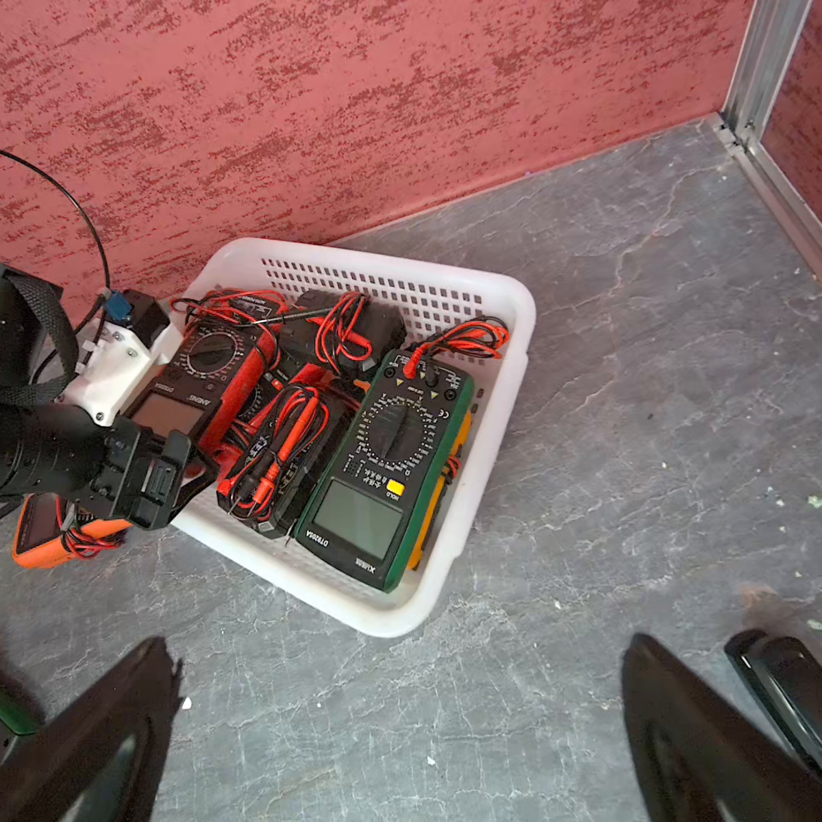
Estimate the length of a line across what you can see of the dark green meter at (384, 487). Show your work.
Actual size ≈ 16.8 cm
Edges: (341, 570), (449, 366)
Apparent size = √((449 - 341)² + (570 - 366)²) = 231 px
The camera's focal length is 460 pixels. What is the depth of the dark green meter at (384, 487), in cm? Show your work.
Depth = focal length × actual size / apparent size = 460 × 16.8 / 231 = 33.5 cm
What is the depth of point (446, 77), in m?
0.480
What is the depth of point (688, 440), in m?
0.372
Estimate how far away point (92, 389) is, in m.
0.323
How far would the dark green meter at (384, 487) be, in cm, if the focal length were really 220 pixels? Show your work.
Depth = focal length × actual size / apparent size = 220 × 16.8 / 231 = 16.0 cm
